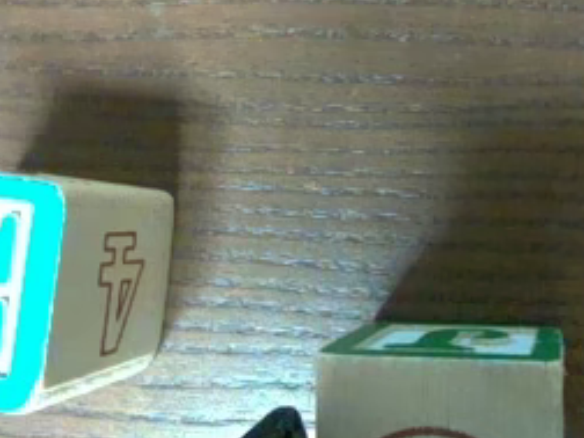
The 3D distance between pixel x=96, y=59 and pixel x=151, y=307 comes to 4.3 cm.
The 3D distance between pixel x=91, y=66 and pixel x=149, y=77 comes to 1.1 cm.
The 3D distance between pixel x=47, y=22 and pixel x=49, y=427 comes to 6.8 cm.
